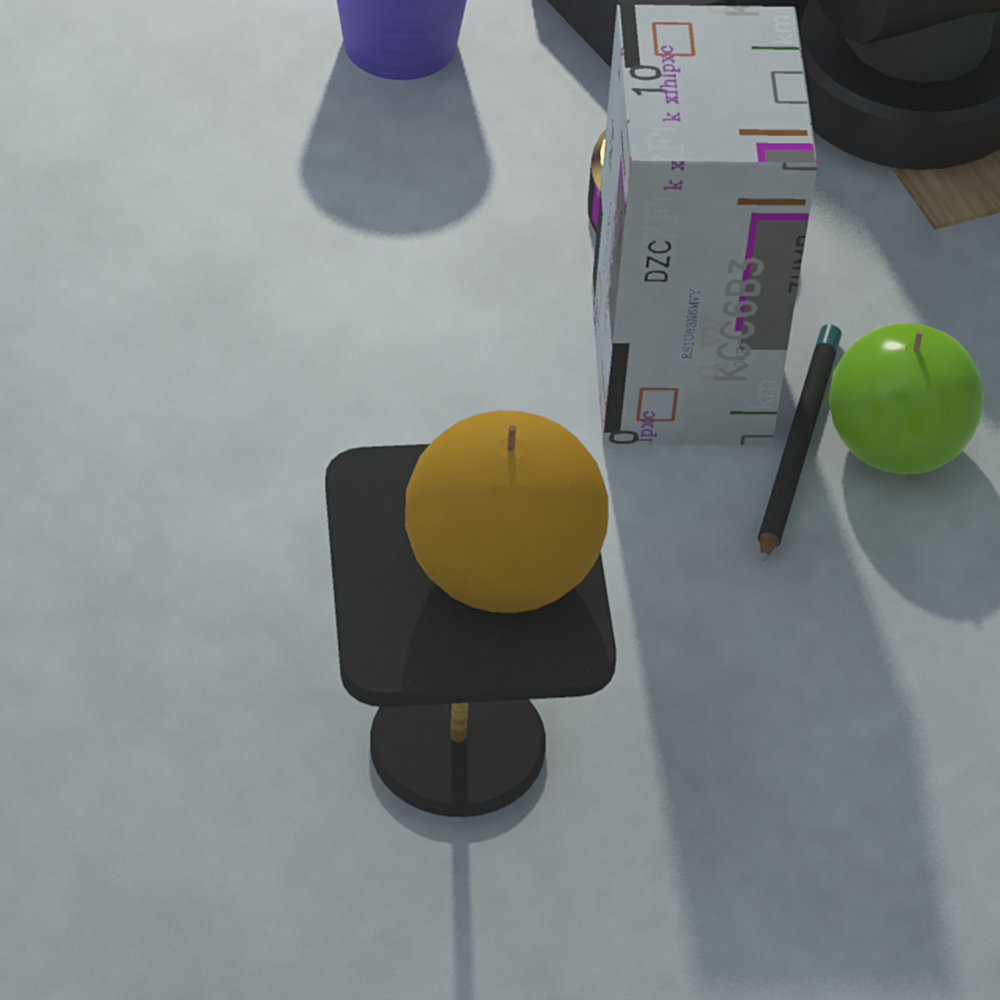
Q1. How far are the box at x=700, y=223 and the surface at x=453, y=473 from each other in millimeters? Leave out the unit.
A1. 200

Q2. Estimate the camera's range to the box at x=700, y=223. Give it in millimeters. Leave out the unit.
A2. 1184

Q3. Find the distance between the pen at x=798, y=439 and the camera. Give it in millimeters. Leave out the unit.
A3. 1273

